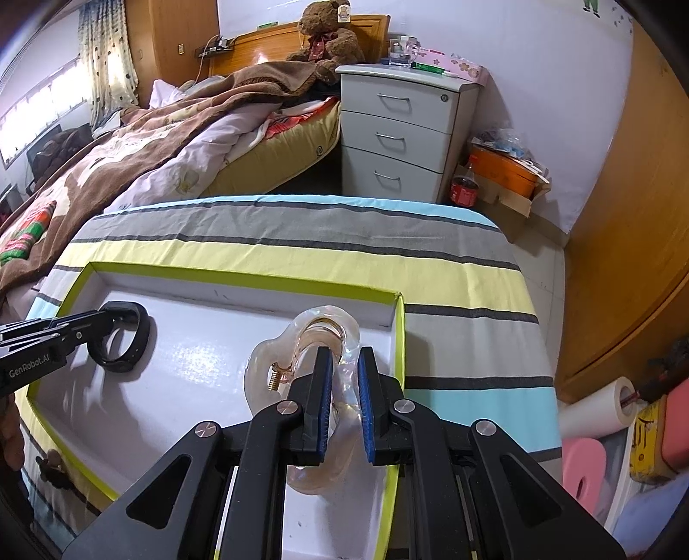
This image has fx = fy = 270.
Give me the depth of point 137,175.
Roughly 17.6 in.
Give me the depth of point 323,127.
Roughly 30.6 in.
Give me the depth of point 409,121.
Roughly 26.3 in.
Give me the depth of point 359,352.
Roughly 4.6 in.
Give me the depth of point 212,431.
Roughly 2.4 in.
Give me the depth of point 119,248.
Roughly 8.5 in.
